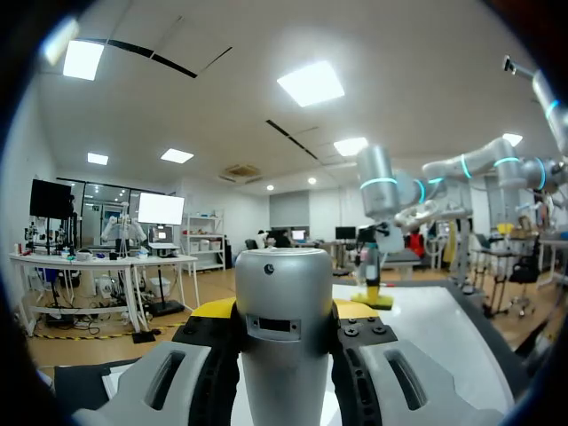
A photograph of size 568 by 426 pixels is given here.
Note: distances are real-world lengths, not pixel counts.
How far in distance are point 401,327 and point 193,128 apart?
10.675 feet

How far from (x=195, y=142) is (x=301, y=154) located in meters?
2.100

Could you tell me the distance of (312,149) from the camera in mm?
3474

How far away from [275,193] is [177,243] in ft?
11.479

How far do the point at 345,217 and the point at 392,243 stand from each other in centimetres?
529.5

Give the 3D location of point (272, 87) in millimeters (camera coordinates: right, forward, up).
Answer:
(-191, 1804, 1546)

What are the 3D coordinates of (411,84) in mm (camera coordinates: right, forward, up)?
(1463, 1435, 1604)

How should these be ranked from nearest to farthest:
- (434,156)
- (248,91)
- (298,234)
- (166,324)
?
1. (166,324)
2. (248,91)
3. (434,156)
4. (298,234)

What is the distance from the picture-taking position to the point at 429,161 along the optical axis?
3.324 meters

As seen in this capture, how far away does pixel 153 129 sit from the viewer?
2198 millimetres

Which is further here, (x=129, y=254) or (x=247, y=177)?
(x=247, y=177)

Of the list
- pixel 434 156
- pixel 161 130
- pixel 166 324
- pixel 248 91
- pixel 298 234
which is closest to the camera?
pixel 166 324

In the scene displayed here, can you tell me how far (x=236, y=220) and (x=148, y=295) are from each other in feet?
12.923

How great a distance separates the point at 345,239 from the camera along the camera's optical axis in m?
5.020

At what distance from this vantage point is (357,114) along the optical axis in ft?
7.454

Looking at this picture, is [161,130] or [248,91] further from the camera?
[161,130]

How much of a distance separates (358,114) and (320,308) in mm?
2874

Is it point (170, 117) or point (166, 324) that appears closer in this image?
point (166, 324)

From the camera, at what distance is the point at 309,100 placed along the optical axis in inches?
76.59

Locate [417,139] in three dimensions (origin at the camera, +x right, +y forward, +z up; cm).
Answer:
(239.6, 265.6, 147.9)

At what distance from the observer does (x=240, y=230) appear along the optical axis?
19.139ft

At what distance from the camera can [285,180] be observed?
512.4cm

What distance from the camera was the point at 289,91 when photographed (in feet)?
5.856
